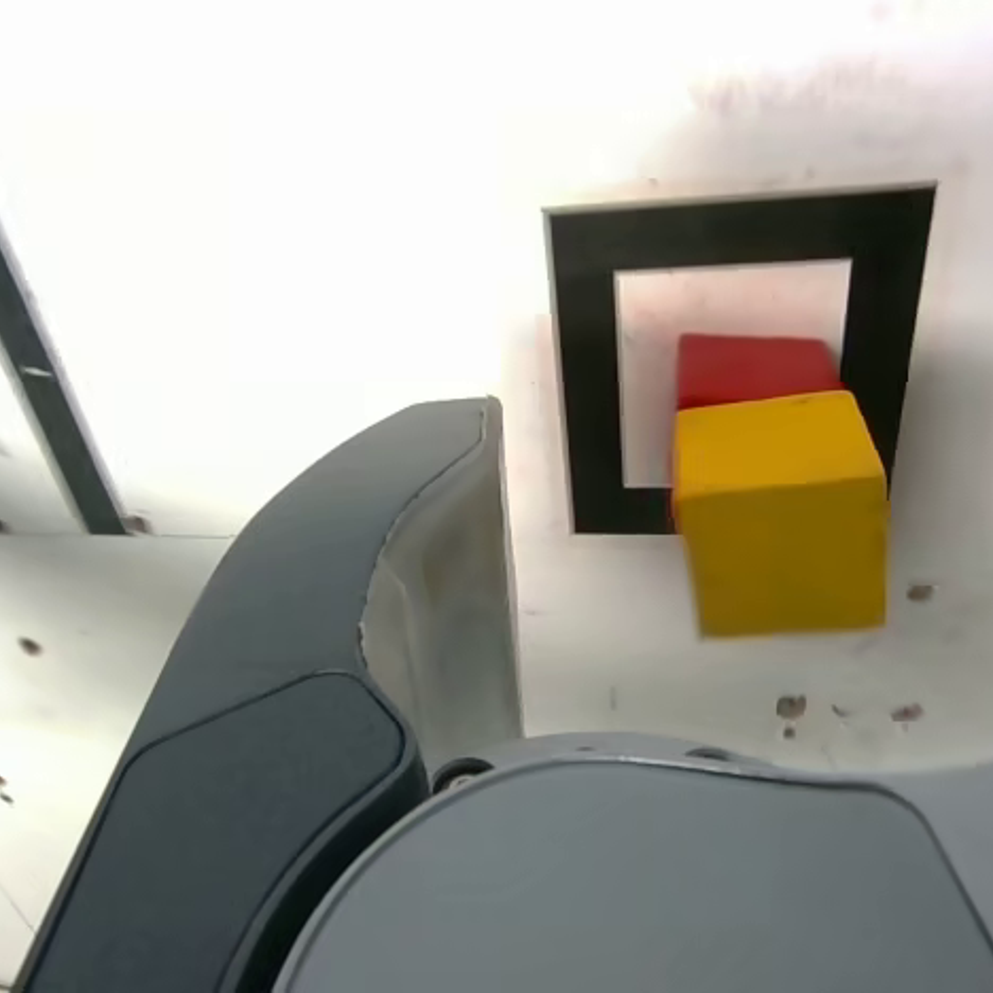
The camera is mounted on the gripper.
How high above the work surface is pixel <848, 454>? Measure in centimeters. 6.6 centimeters
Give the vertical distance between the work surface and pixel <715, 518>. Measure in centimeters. 7.4 centimeters
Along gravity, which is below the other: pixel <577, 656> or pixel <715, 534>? pixel <577, 656>
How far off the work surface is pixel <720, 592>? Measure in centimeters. 7.5 centimeters
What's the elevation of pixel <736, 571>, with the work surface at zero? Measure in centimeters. 7.5 centimeters
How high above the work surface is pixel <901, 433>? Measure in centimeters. 0.0 centimeters
